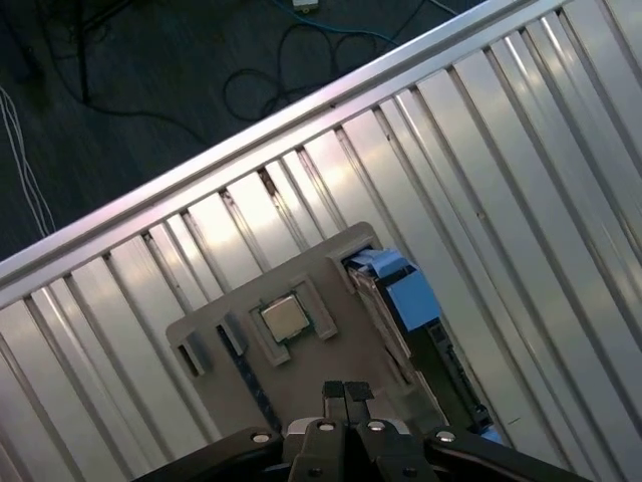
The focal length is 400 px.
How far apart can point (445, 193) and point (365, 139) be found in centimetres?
9.0

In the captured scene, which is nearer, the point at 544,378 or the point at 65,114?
the point at 544,378

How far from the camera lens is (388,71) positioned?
0.364 meters

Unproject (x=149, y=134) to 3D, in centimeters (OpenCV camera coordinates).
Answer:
(-50.4, -33.5, 117.6)

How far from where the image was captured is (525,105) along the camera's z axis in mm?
370

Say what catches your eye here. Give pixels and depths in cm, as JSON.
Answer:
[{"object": "blue carrier", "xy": [411, 295], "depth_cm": 20.6}, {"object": "disk", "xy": [376, 301], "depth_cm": 23.1}, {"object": "small square chip", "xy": [285, 317], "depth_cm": 34.2}]

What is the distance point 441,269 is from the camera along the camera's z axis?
36.8cm

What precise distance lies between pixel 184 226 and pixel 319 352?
0.547 ft

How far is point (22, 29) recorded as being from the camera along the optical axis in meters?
1.153

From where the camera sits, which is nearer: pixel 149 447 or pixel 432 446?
pixel 432 446

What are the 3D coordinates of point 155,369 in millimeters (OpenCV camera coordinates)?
(-148, 111, 358)

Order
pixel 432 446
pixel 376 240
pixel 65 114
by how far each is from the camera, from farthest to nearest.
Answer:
1. pixel 65 114
2. pixel 376 240
3. pixel 432 446

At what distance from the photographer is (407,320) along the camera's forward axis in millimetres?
206

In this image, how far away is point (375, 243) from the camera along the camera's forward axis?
355mm

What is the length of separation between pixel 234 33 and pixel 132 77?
0.329 m

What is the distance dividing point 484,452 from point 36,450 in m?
0.409

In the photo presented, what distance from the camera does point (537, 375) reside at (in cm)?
37.1

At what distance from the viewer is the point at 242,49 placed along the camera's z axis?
1.183m
